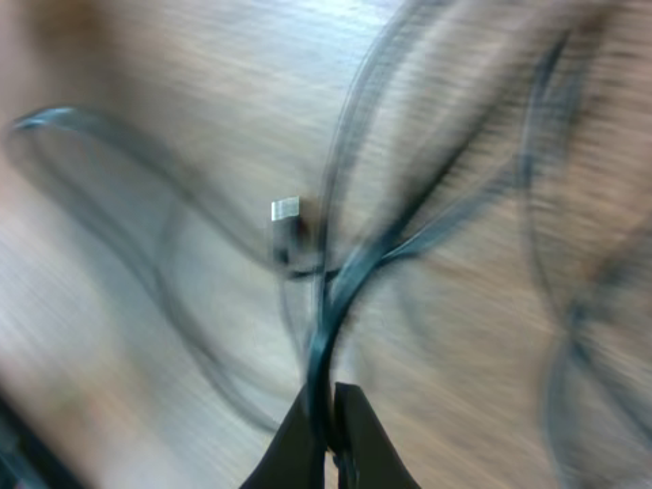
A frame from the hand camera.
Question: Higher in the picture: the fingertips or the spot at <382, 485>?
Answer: In the picture, the fingertips appear higher than the spot at <382, 485>.

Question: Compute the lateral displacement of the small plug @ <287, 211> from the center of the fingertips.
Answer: The left/right displacement of the small plug @ <287, 211> relative to the tool tip is 0.7 inches to the left.

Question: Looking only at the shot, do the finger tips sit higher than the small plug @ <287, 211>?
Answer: No.

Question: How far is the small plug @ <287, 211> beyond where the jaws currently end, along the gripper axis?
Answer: The axial distance from the jaws to the small plug @ <287, 211> is 3.1 inches.

